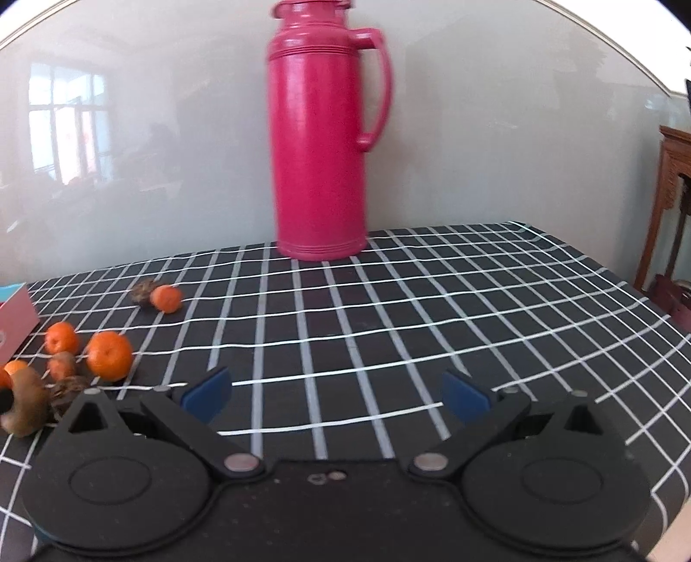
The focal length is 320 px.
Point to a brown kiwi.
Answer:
[26,403]

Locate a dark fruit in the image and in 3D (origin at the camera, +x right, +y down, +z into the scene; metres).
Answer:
[142, 292], at (-0.225, -0.003, 0.319)

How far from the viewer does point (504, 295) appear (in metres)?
0.34

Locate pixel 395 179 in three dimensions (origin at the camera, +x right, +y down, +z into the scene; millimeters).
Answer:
(96, -197, 523)

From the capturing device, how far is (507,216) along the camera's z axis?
1.946 ft

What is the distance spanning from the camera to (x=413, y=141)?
497 millimetres

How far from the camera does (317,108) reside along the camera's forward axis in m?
0.35

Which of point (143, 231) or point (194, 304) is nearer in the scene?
point (194, 304)

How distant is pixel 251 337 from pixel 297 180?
21.8cm

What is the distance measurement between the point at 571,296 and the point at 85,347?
0.56m

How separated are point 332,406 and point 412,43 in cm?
55.5

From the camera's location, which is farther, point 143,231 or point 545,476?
point 143,231

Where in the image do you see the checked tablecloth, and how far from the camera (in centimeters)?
[388,328], 29.2 centimeters

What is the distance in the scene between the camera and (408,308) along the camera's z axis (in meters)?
0.32

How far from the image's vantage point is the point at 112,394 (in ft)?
0.68

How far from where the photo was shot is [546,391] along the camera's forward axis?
20.5cm

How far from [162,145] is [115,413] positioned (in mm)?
500

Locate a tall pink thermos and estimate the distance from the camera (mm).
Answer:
(322, 129), 360 mm

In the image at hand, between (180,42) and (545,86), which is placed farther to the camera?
(545,86)

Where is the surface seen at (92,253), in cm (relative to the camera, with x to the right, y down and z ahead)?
(-45.8, -7.6, 46.3)

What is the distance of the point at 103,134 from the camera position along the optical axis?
0.38 m
